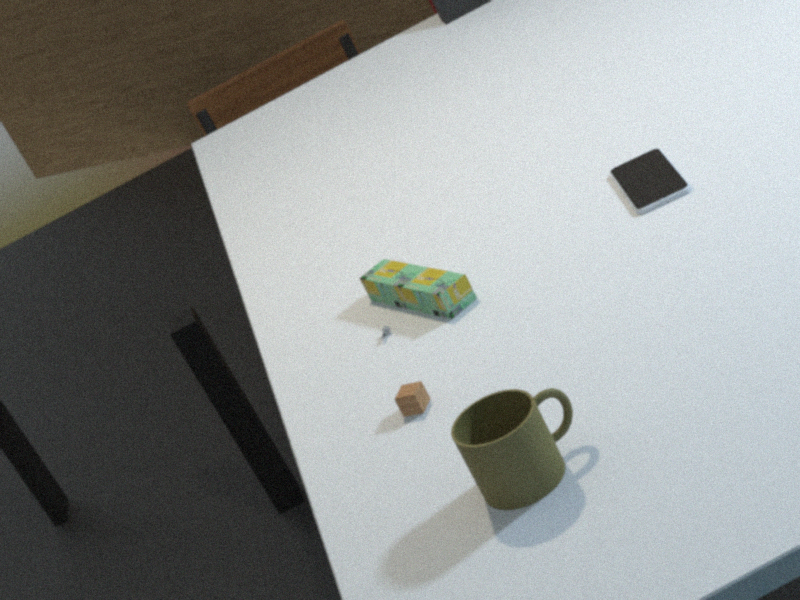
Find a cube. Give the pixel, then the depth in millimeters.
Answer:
(412,399), 1710 millimeters

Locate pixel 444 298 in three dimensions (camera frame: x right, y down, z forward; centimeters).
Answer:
(5.6, -0.2, 187.2)

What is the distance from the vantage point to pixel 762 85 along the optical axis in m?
2.067

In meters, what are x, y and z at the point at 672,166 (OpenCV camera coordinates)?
(0.359, -0.176, 1.957)

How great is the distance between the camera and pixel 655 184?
193.4 centimetres

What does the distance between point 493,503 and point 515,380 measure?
0.231 metres

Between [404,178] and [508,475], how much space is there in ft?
3.215

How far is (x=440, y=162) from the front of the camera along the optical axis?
7.721 ft

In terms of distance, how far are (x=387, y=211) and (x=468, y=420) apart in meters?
0.808

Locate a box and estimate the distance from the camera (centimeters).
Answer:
[418, 288], 190.9 centimeters

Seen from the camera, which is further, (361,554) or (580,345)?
(580,345)

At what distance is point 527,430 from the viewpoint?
1451 mm

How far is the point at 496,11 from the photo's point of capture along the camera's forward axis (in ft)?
9.485

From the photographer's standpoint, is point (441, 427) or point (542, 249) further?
point (542, 249)

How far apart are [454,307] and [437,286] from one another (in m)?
0.035

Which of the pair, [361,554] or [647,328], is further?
[647,328]

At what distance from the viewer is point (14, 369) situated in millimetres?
4970

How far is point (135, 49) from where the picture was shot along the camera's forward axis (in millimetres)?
6071

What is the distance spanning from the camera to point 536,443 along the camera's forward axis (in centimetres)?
146.0
